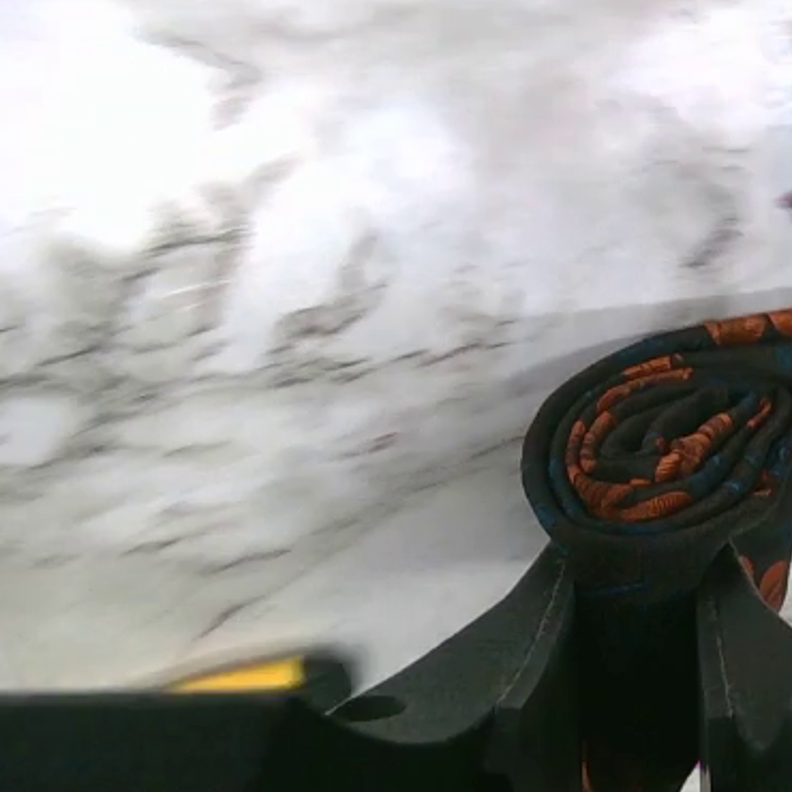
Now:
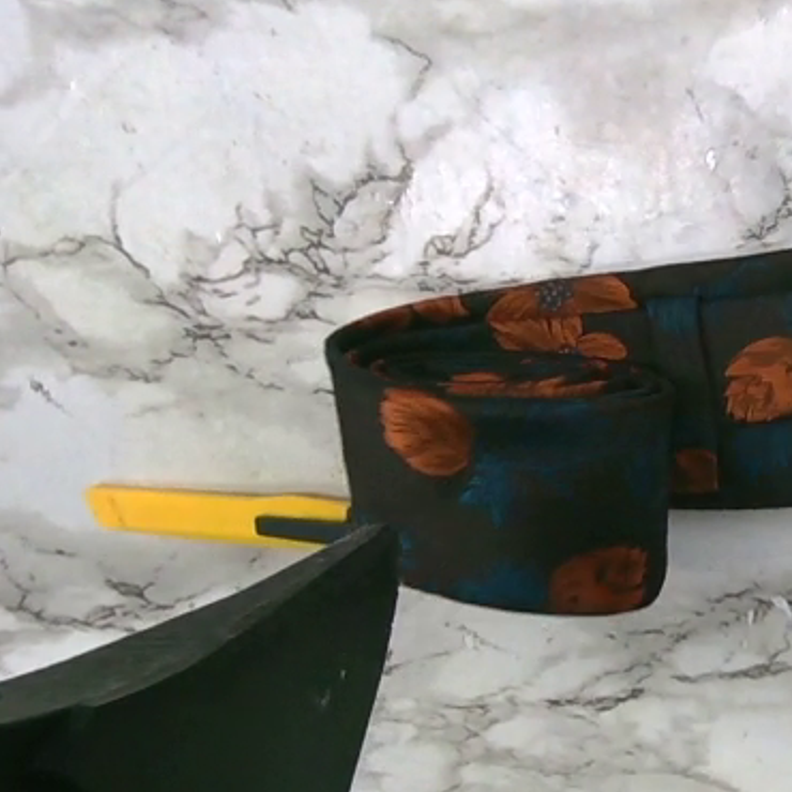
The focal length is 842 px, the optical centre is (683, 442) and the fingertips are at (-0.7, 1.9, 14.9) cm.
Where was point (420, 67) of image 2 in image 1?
[230, 81]
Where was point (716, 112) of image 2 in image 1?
[640, 127]
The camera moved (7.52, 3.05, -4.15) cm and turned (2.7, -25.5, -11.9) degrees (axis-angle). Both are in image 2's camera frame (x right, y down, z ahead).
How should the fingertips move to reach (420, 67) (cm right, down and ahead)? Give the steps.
Match in image 1: (230, 81)
Lens distortion: small
Without the rotation = (230, 81) rotated by (-2.7, 25.5, 11.9) degrees = (711, 122)
Parallax in x = 711 - 420 = 291 px
Pixels from centre = 711 - 683 = 28 px
Depth = (focal length * move right - pixels from centre * move ahead) / parallax = (842 * 7.52 - 28 * (-4.15)) / 291 = (6331.84 - (-116.2)) / 291 = 6448.04 / 291 = 22.2 cm
Right of the camera = (x - centre x) * depth / focal length = (420 - 683) * 22.2 / 842 = -6.9 cm
Down from the camera = (y - centre y) * depth / focal length = (67 - 442) * 22.2 / 842 = -9.9 cm
Offset = (right, down, depth) - fingertips = (-6.9, -9.9, 22.2) - (-0.7, 1.9, 14.9) = (-6.2, -11.8, 7.3) cm
Between the fingers? no
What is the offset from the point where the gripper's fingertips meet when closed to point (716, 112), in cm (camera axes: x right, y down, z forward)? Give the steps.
Match in image 1: (640, 127)
Lens distortion: small
Without the rotation = (640, 127) rotated by (-2.7, 25.5, 11.9) degrees = (1098, 182)
Parallax in x = 1098 - 716 = 382 px
Pixels from centre = 1098 - 683 = 415 px
Depth = (focal length * move right - pixels from centre * move ahead) / parallax = (842 * 7.52 - 415 * (-4.15)) / 382 = (6331.84 - (-1722.25)) / 382 = 8054.09 / 382 = 21.1 cm
Right of the camera = (x - centre x) * depth / focal length = (716 - 683) * 21.1 / 842 = 0.8 cm
Down from the camera = (y - centre y) * depth / focal length = (112 - 442) * 21.1 / 842 = -8.3 cm
Offset = (right, down, depth) - fingertips = (0.8, -8.3, 21.1) - (-0.7, 1.9, 14.9) = (1.5, -10.2, 6.2) cm
Between the fingers? no
